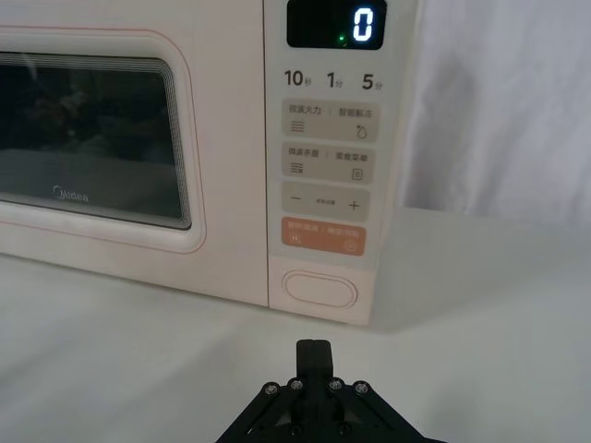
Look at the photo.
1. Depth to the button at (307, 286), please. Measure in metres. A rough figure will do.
The button at (307, 286) sits about 0.27m away.
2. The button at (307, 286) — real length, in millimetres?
57mm, roughly.
